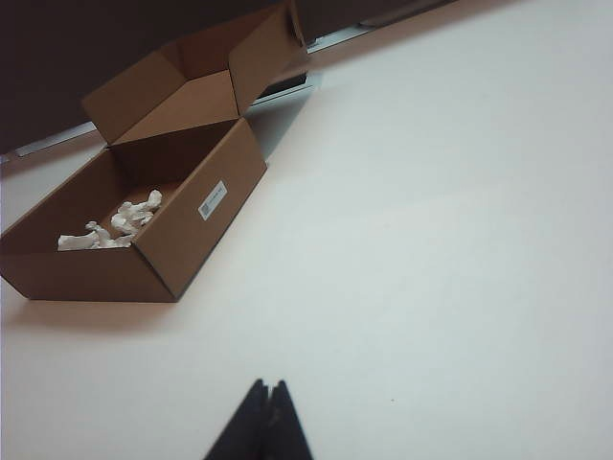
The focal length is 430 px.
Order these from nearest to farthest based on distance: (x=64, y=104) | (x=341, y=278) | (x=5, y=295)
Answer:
(x=341, y=278), (x=5, y=295), (x=64, y=104)

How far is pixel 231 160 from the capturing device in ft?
1.33

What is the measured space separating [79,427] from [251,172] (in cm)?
25.6

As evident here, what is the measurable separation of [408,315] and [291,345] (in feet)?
0.24

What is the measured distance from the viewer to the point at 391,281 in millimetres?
277

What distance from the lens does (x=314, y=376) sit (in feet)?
0.80

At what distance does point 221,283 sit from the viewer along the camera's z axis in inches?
13.31

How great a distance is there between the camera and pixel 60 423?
286 millimetres

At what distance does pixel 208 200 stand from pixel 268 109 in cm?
26.6

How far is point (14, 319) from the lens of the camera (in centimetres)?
40.9

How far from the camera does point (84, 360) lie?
12.83 inches

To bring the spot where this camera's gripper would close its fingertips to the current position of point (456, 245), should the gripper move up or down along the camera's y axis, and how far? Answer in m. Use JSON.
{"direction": "up", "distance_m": 0.026}

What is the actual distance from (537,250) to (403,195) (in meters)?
0.11

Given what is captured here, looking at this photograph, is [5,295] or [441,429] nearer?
[441,429]

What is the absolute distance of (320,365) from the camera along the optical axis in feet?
0.81

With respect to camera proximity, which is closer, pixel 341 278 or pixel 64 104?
pixel 341 278

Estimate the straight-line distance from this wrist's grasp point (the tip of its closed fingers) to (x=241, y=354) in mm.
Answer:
188

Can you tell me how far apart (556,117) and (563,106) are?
1.7 cm

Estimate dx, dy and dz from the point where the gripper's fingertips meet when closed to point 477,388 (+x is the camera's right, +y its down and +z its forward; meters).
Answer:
(0.087, 0.038, 0.111)

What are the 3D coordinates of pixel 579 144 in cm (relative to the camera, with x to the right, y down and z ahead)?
(19.1, -6.0, 31.3)

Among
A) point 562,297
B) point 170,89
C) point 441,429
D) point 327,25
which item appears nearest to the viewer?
point 441,429

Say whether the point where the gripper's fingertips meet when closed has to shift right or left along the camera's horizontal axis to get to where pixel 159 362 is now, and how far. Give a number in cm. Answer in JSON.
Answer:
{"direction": "left", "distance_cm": 9.4}

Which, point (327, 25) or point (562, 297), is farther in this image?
point (327, 25)

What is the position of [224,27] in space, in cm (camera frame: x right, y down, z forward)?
(-11.7, -26.8, 58.4)

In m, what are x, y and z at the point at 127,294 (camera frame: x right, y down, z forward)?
(-0.148, 0.053, 0.351)

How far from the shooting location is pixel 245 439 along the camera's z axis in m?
0.08
